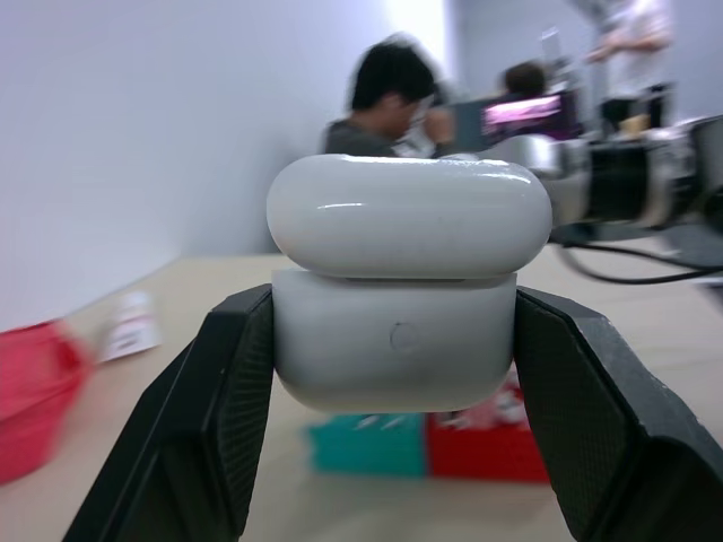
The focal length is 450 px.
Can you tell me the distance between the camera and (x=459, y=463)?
27.1 centimetres

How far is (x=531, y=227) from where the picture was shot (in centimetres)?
8.1

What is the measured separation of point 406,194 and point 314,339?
0.106 feet

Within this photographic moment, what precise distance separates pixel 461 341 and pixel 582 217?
0.250 meters

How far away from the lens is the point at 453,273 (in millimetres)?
83

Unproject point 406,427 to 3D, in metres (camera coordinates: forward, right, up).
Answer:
(0.276, 0.030, -0.097)

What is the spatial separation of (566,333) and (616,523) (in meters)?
0.029

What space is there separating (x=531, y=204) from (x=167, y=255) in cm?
87.1

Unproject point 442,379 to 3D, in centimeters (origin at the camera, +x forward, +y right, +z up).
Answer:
(8.6, 1.6, -2.1)

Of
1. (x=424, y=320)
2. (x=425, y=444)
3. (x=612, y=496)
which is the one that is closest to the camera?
(x=612, y=496)

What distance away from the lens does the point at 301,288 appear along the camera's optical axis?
8.8 cm

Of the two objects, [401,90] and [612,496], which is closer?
[612,496]

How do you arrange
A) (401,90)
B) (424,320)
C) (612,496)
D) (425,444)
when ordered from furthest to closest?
(401,90), (425,444), (424,320), (612,496)

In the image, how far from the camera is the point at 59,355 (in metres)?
0.414

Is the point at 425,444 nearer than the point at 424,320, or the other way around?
the point at 424,320

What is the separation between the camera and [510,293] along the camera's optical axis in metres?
0.091

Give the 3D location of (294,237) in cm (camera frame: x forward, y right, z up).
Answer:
(8.0, -1.2, 0.6)

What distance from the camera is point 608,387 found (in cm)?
6.2

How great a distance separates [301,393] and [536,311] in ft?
0.163

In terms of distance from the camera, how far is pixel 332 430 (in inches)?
11.54

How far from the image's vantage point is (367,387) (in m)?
0.086

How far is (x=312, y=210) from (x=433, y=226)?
0.85 inches

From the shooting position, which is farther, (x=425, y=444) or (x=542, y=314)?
(x=425, y=444)
